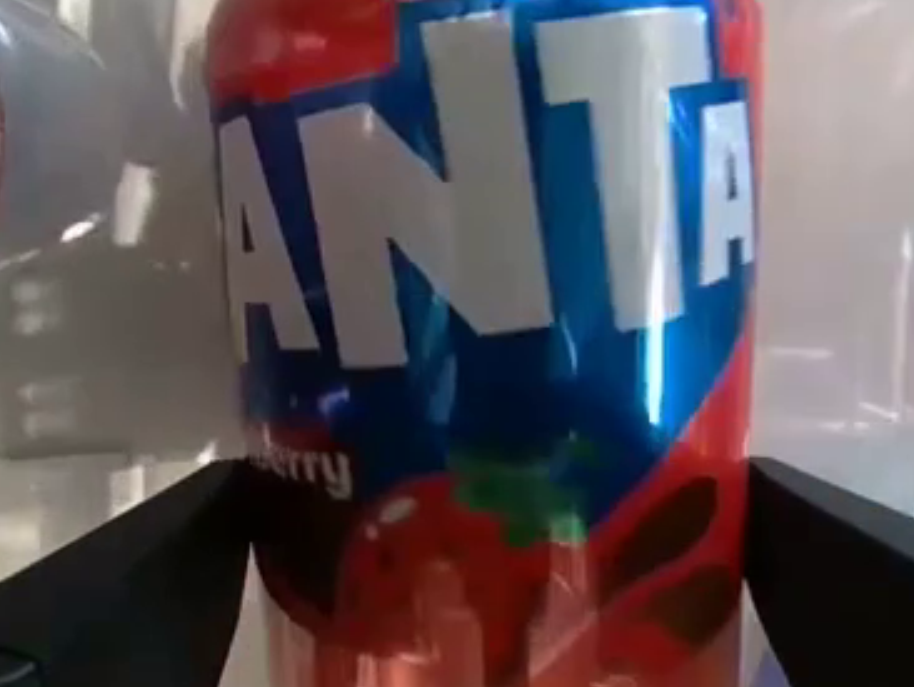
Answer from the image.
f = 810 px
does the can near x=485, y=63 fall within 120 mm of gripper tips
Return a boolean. True
